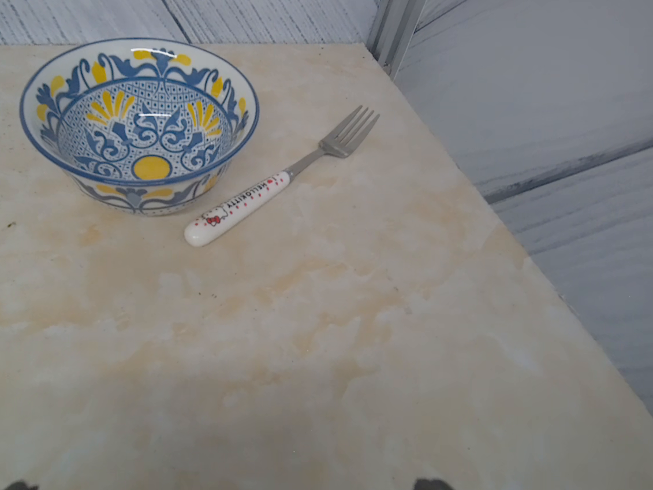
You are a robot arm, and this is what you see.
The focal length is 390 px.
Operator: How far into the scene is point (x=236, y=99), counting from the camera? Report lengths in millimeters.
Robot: 217 mm.
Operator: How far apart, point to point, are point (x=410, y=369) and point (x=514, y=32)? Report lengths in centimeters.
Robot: 27.3 cm.
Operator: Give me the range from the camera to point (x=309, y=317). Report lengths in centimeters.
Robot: 20.0 cm.
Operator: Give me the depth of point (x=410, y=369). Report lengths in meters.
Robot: 0.201 m.
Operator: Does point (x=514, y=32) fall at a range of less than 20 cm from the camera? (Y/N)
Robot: N.
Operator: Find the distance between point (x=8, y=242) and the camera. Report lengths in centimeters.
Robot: 17.0 cm.
